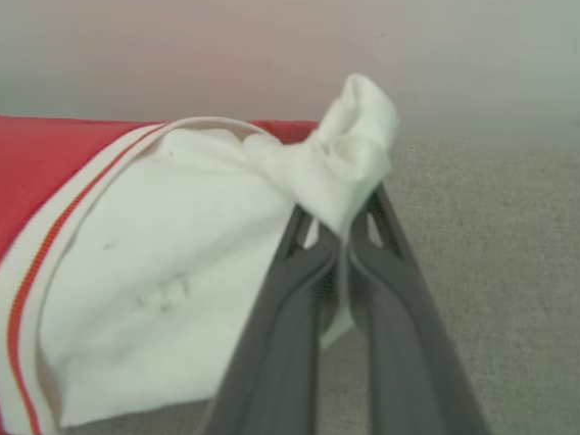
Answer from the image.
In three-dimensional space, how far apart are point (433, 184) and point (508, 358)?
1) 0.05 m
2) 0.21 m
3) 0.11 m

3) 0.11 m

So how far away from us is point (42, 395) in this picture?
1) 0.16 m
2) 0.30 m

1) 0.16 m

Give the 3D distance separating point (490, 79) and point (42, 395).
1) 0.41 m
2) 0.80 m
3) 0.21 m

1) 0.41 m

